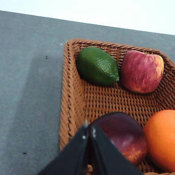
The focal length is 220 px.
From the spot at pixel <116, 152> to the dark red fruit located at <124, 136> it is 0.116 metres.
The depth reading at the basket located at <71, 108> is 0.232 metres.
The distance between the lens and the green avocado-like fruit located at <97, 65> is 0.351 metres.
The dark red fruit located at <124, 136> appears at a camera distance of 0.207 metres.
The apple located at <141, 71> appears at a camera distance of 0.339 metres.
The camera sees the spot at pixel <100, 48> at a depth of 0.410 metres.
